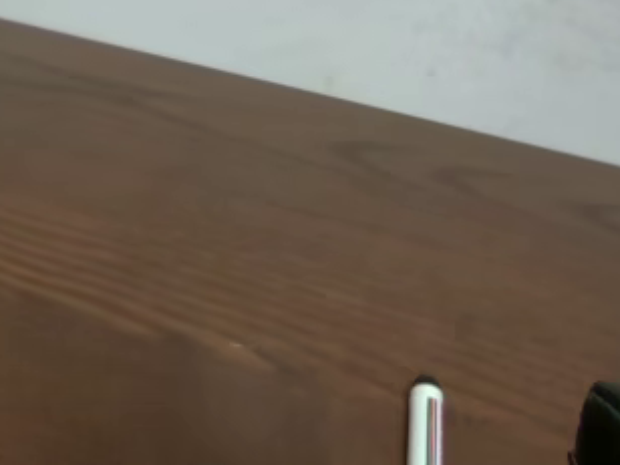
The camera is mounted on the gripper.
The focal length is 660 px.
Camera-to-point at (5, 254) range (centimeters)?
35.2 centimetres
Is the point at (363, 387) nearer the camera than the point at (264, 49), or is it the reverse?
the point at (363, 387)
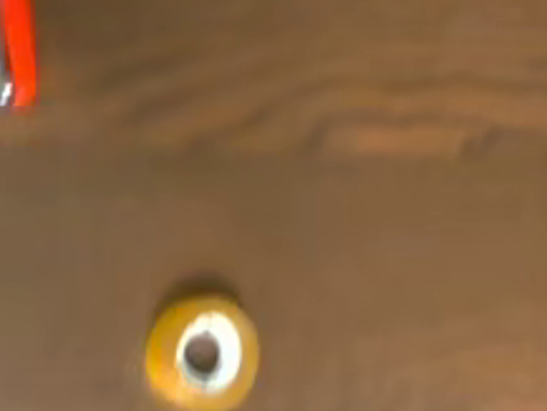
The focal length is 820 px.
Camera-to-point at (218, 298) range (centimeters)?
42.2 centimetres
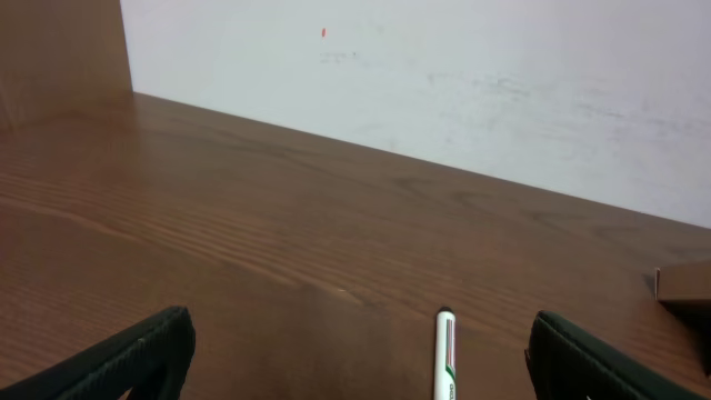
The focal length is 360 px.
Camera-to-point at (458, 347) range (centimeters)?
30.1 centimetres
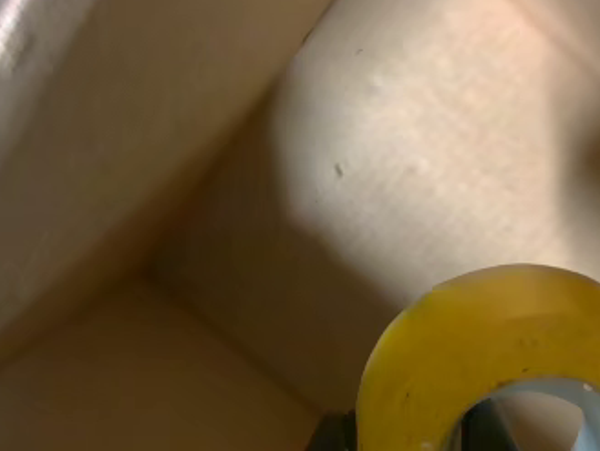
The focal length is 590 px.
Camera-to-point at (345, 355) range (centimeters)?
18.4 centimetres
